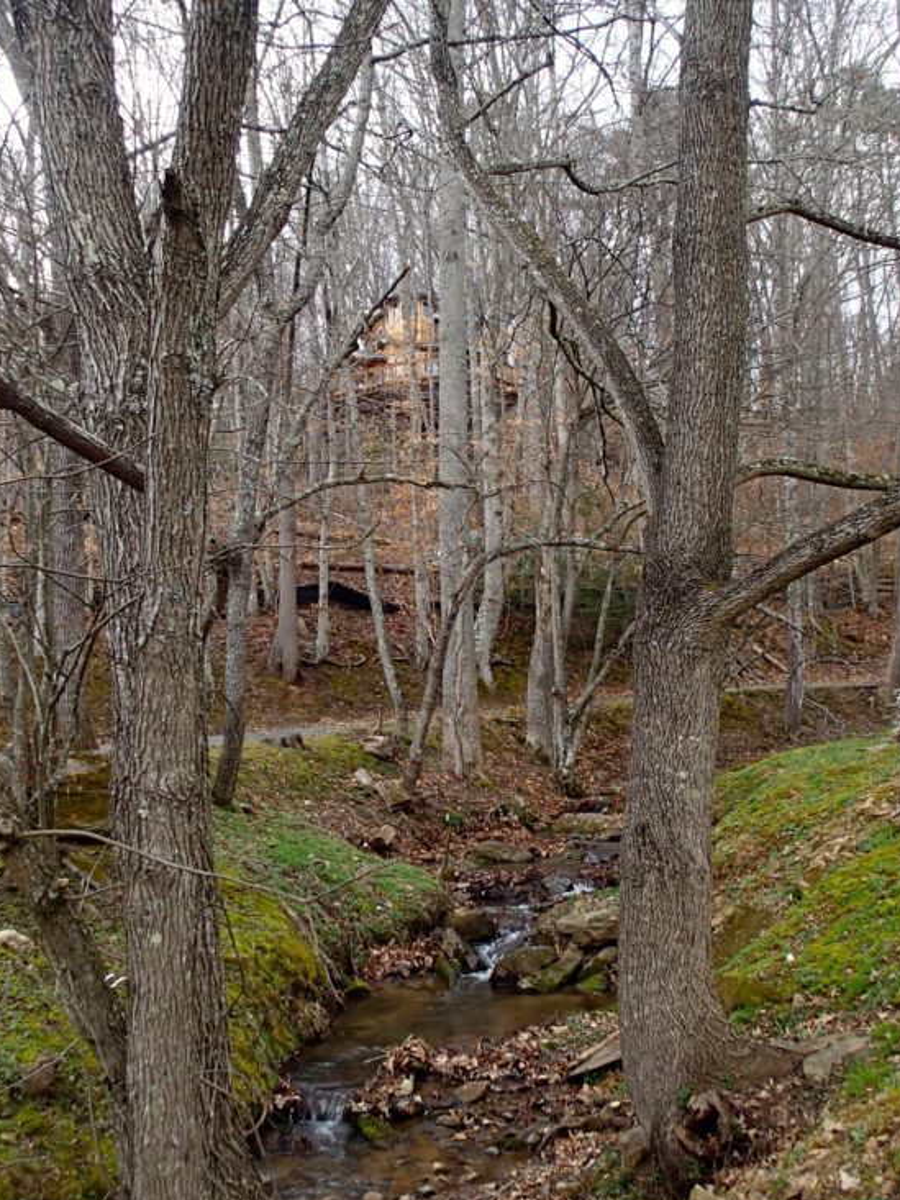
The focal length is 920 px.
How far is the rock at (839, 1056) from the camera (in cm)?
477.7
